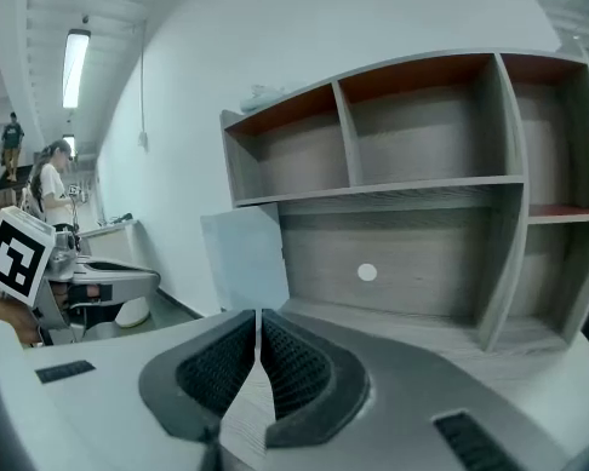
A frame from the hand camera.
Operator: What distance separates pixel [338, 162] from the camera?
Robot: Close to 45.5cm.
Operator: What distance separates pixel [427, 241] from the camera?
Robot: Close to 40.9cm.
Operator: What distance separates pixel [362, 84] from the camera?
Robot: Close to 29.8cm.
